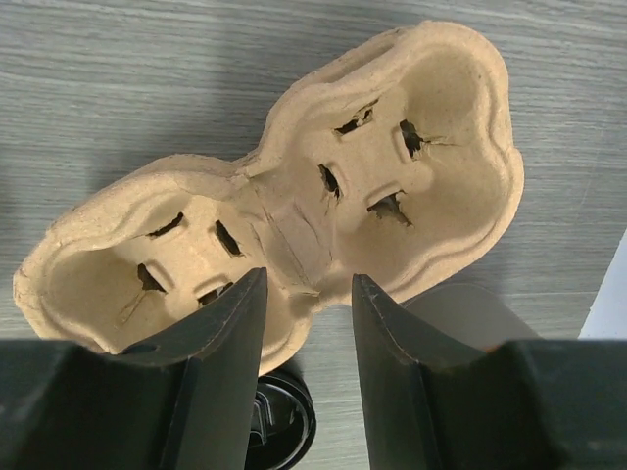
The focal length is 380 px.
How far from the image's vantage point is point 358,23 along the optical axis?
0.19 metres

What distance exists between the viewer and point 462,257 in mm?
188

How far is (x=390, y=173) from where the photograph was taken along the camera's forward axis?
0.628 feet

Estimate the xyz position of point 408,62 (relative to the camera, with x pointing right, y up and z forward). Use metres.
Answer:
(0.034, 0.062, 0.138)

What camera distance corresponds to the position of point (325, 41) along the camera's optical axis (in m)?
0.20

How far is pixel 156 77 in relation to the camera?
18.7 cm

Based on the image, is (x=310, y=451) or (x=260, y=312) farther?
(x=310, y=451)

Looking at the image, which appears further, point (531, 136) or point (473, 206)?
point (531, 136)

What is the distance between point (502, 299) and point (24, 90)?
0.32m

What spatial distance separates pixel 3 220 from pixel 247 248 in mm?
136

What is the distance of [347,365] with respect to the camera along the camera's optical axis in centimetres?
28.3

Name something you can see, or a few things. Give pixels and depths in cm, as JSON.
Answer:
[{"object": "pulp cup carrier", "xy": [431, 128], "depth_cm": 18.0}]

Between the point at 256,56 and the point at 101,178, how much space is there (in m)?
0.10

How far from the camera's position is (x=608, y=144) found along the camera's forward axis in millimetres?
249

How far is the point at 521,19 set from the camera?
20.8cm

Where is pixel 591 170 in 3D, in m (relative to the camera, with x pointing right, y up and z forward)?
(0.185, 0.043, 0.254)

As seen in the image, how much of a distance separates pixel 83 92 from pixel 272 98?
0.09m

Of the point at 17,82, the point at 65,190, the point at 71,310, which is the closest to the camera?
the point at 71,310
